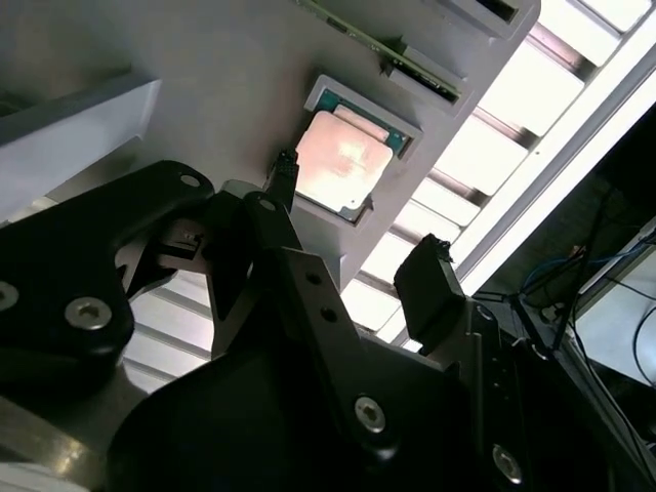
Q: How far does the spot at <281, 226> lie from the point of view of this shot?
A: The spot at <281, 226> has a depth from the camera of 4.2 in.
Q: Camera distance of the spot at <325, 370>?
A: The camera is separated from the spot at <325, 370> by 2.7 in.
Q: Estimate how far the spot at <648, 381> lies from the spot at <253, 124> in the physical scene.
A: The estimated distance from the spot at <648, 381> to the spot at <253, 124> is 65.0 in.
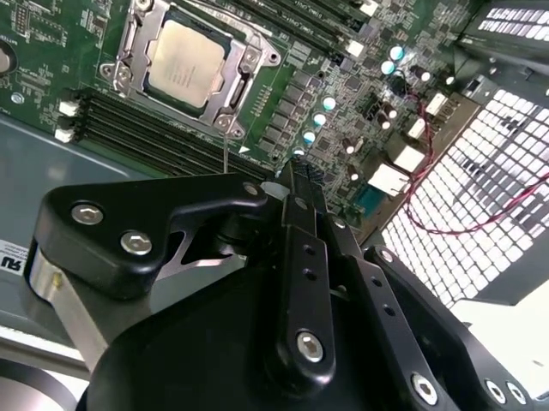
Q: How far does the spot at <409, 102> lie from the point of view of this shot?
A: The spot at <409, 102> has a depth from the camera of 8.8 in.
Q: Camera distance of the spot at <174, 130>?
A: The camera is separated from the spot at <174, 130> by 9.4 in.
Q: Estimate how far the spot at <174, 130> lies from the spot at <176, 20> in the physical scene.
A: The estimated distance from the spot at <174, 130> to the spot at <176, 20> is 2.8 in.
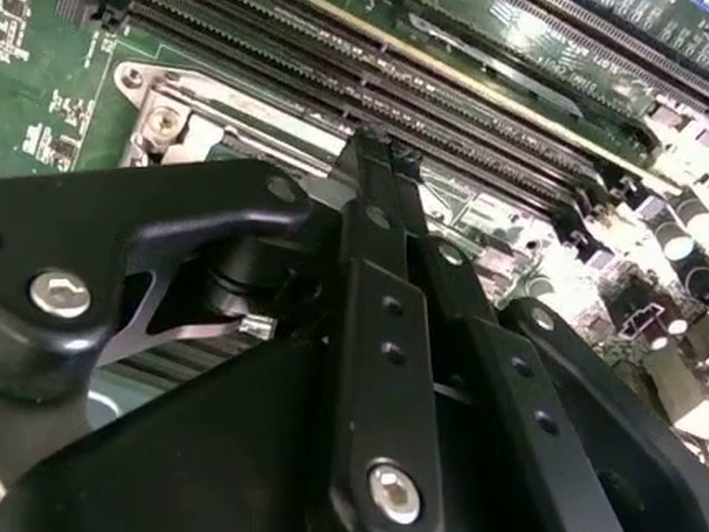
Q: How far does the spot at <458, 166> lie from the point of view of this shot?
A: The spot at <458, 166> has a depth from the camera of 7.1 in.
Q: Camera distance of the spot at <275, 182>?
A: The camera is separated from the spot at <275, 182> by 4.4 in.
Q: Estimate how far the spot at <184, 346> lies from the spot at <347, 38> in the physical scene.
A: The estimated distance from the spot at <184, 346> to the spot at <347, 38> is 4.7 in.
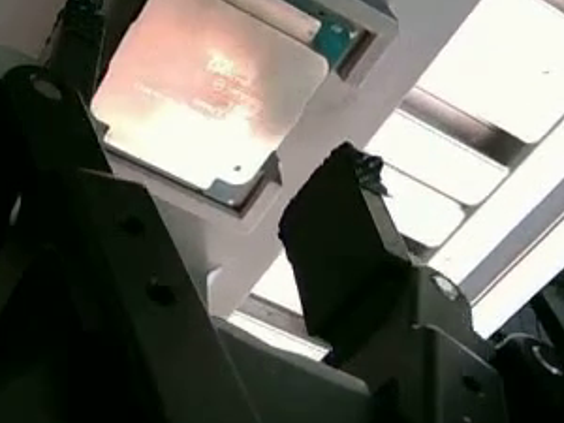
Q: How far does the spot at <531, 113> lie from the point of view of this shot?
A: The spot at <531, 113> has a depth from the camera of 8.0 in.
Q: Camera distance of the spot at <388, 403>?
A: The camera is separated from the spot at <388, 403> by 3.8 in.
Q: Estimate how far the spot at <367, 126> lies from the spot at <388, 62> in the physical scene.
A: The estimated distance from the spot at <367, 126> to the spot at <388, 62> is 0.7 in.
